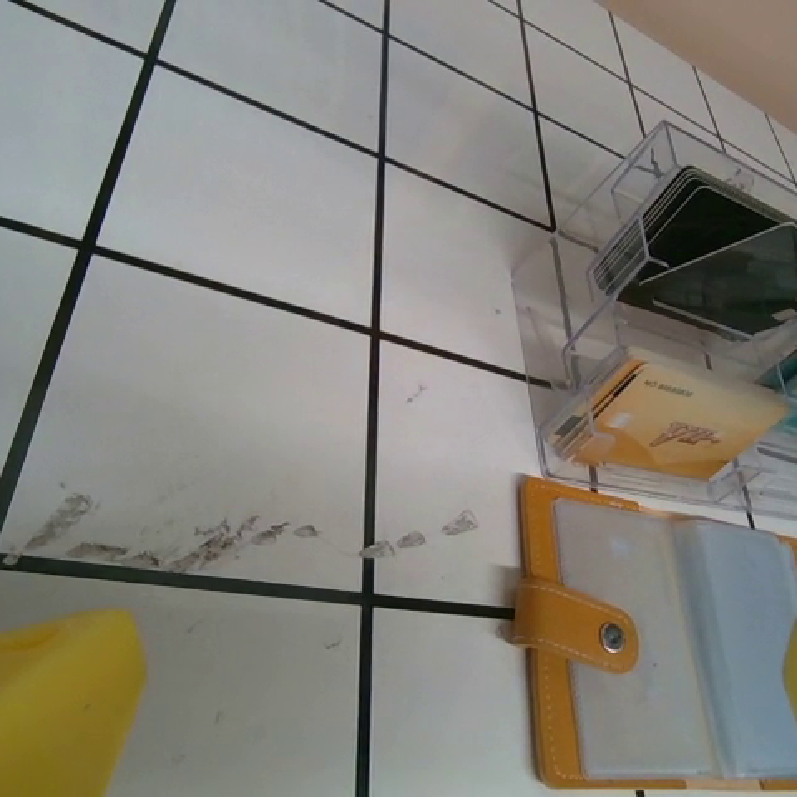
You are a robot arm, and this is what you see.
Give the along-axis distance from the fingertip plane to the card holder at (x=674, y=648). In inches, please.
~4.2 in
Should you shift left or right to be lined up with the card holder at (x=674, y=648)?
right
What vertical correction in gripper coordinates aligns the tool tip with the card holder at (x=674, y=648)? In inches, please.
down by 4.5 in
